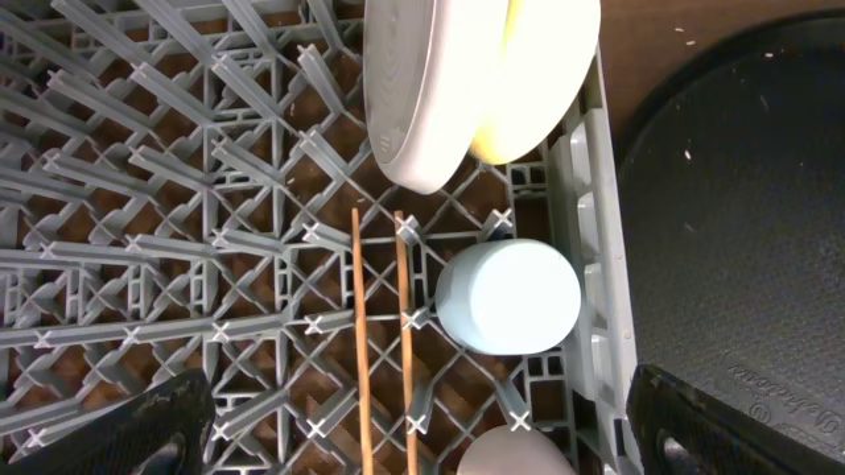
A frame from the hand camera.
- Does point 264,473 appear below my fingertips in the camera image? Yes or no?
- Yes
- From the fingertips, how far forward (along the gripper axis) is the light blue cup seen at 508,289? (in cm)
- ~11.1 centimeters
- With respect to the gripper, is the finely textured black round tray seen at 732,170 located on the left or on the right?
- Right
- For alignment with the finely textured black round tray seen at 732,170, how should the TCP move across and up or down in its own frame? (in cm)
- 22.7 centimeters right, then 2.1 centimeters down
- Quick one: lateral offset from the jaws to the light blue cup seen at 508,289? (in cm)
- 4.3 centimeters right
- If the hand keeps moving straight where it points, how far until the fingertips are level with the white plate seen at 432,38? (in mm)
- ~114 millimeters
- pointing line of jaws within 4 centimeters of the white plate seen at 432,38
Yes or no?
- No
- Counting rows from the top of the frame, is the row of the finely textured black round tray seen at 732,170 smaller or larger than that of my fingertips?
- Smaller
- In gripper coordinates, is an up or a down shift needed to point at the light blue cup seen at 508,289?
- Down
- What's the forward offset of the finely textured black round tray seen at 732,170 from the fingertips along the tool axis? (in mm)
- ~233 millimeters
